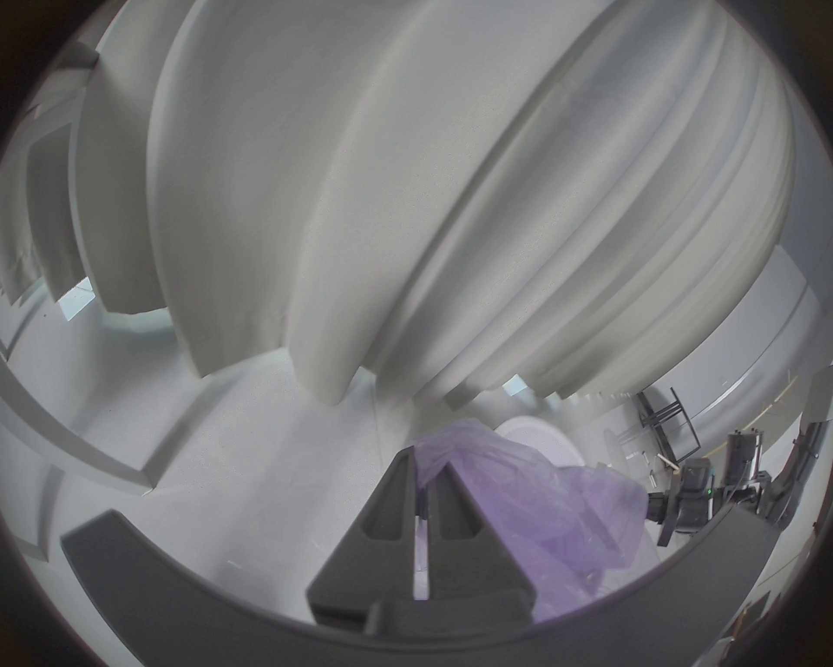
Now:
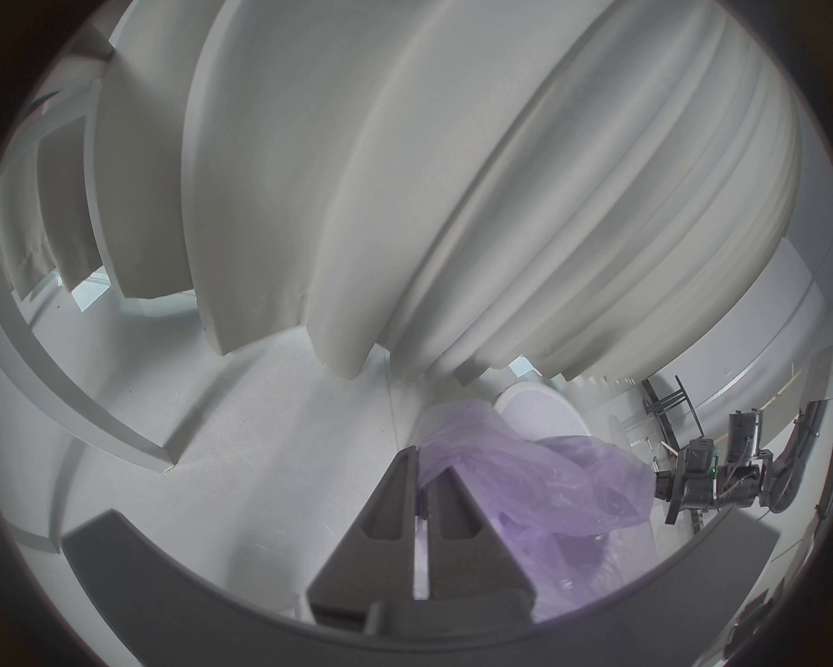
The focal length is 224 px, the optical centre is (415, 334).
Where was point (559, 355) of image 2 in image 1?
[555, 373]
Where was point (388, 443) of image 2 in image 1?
[374, 468]
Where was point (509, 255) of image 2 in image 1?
[505, 275]
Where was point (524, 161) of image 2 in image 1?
[521, 172]
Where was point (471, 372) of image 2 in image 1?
[462, 397]
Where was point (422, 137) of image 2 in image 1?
[407, 144]
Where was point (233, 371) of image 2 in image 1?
[211, 394]
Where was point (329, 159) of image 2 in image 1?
[309, 169]
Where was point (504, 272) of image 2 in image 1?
[499, 295]
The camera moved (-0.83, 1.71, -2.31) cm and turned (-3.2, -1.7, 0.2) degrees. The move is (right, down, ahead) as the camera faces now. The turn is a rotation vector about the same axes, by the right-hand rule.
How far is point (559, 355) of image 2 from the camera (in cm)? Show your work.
Match in image 1: (555, 373)
Lens distortion: too large to triangulate
Estimated depth ≈ 58.7 cm
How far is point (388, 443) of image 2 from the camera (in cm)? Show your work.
Match in image 1: (374, 468)
Lens distortion: too large to triangulate
Estimated depth ≈ 36.2 cm
